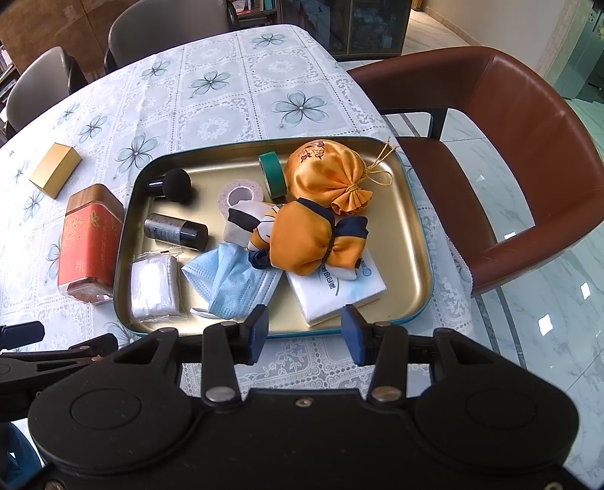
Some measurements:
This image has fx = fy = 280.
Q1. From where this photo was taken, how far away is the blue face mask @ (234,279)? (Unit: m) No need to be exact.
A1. 0.24

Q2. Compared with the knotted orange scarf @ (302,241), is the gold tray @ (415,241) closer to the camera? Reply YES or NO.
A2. NO

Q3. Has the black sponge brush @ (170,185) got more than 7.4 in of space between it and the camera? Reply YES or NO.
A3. YES

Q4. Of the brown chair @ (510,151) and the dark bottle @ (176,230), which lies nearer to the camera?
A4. dark bottle

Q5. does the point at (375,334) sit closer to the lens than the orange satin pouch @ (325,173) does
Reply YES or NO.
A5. YES

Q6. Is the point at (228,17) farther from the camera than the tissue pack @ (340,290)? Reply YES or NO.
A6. YES

